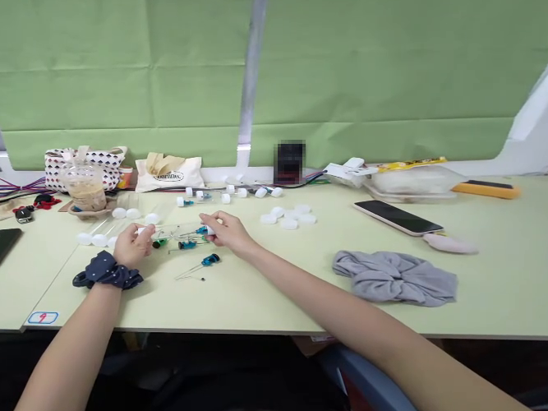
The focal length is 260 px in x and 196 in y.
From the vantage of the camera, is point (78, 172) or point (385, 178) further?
point (385, 178)

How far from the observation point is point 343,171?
2.660ft

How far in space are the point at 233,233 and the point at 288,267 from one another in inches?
4.12

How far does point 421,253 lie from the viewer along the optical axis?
1.981 ft

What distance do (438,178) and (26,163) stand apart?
3.695 feet

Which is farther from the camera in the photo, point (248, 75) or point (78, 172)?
point (248, 75)

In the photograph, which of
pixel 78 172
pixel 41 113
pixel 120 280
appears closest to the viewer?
pixel 120 280

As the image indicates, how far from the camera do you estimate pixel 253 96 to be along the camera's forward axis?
0.745 metres

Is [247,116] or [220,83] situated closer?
[220,83]

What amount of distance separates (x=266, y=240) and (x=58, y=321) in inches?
16.33

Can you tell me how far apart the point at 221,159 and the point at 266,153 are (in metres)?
0.132

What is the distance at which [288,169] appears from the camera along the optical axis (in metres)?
0.851

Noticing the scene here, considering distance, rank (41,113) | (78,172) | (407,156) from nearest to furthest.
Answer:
1. (78,172)
2. (41,113)
3. (407,156)

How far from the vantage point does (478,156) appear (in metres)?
1.038

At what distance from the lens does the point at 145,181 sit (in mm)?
697

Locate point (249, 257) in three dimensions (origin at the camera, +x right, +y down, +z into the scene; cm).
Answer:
(-3.6, 10.3, 40.5)

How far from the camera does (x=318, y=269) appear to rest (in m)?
0.500

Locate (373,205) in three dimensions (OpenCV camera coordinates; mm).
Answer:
(226, 2, 773)

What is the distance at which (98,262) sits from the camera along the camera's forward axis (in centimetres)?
32.2

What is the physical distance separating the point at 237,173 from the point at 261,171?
0.237 ft

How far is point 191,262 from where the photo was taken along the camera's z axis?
1.481ft

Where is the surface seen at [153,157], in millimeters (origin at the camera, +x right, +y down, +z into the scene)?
(-329, -182, 682)

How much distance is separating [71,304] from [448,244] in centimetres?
68.8
